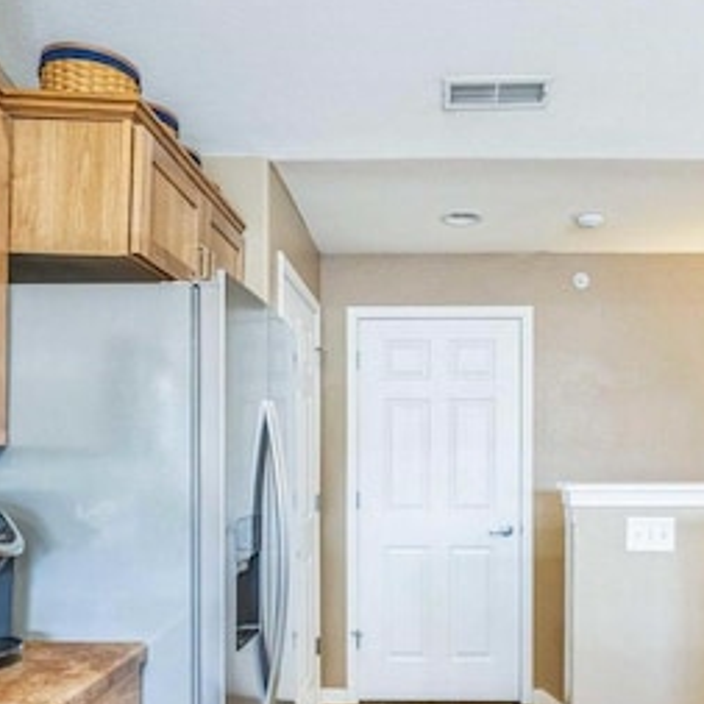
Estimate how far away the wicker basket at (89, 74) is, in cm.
190.6
